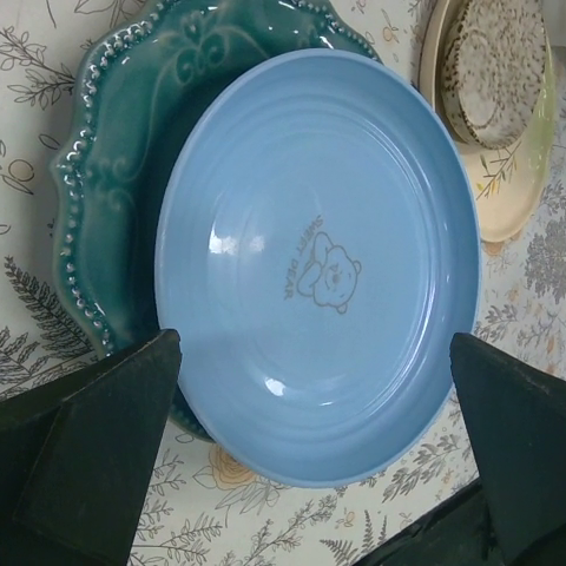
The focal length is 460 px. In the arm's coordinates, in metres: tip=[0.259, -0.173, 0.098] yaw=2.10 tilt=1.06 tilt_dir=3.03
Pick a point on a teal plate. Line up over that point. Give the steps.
Teal plate: pixel (147, 79)
Going straight down, the gripper lands at: (211, 320)
Error right in the picture ≈ -0.026 m
Error up in the picture ≈ 0.088 m
Picture right, in the arm's axes = (cos(yaw), sin(yaw)) = (cos(2.10), sin(2.10)) = (-0.505, 0.863)
Picture up, in the arm's axes = (-sin(yaw), cos(yaw)) = (-0.863, -0.505)
Move = error right × picture right + error up × picture up = -0.026 × (-0.505, 0.863) + 0.088 × (-0.863, -0.505) = (-0.063, -0.067) m
Goal = tip + move = (0.259, -0.173) + (-0.063, -0.067) = (0.196, -0.240) m
Distance to move = √((-0.063)² + (-0.067)²) = 0.092 m
Lined up already (within 0.02 m)? 0.092 ≥ 0.02, so no
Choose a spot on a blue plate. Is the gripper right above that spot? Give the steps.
Blue plate: pixel (318, 250)
Going straight down, the gripper lands at: (211, 320)
Error right in the picture ≈ 0.061 m
Error up in the picture ≈ 0.027 m
Picture right, in the arm's axes = (cos(yaw), sin(yaw)) = (cos(2.10), sin(2.10)) = (-0.505, 0.863)
Picture up, in the arm's axes = (-sin(yaw), cos(yaw)) = (-0.863, -0.505)
Move = error right × picture right + error up × picture up = 0.061 × (-0.505, 0.863) + 0.027 × (-0.863, -0.505) = (-0.054, 0.039) m
Goal = tip + move = (0.259, -0.173) + (-0.054, 0.039) = (0.205, -0.134) m
Distance to move = √((-0.054)² + 0.039²) = 0.067 m
Lined up (within 0.02 m)? 0.067 ≥ 0.02, so no
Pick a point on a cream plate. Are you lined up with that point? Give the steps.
Cream plate: pixel (507, 177)
Going straight down, the gripper lands at: (211, 320)
Error right in the picture ≈ 0.294 m
Error up in the picture ≈ 0.086 m
Picture right, in the arm's axes = (cos(yaw), sin(yaw)) = (cos(2.10), sin(2.10)) = (-0.505, 0.863)
Picture up, in the arm's axes = (-sin(yaw), cos(yaw)) = (-0.863, -0.505)
Move = error right × picture right + error up × picture up = 0.294 × (-0.505, 0.863) + 0.086 × (-0.863, -0.505) = (-0.223, 0.210) m
Goal = tip + move = (0.259, -0.173) + (-0.223, 0.210) = (0.036, 0.037) m
Distance to move = √((-0.223)² + 0.210²) = 0.306 m
Lined up (within 0.02 m)? 0.306 ≥ 0.02, so no
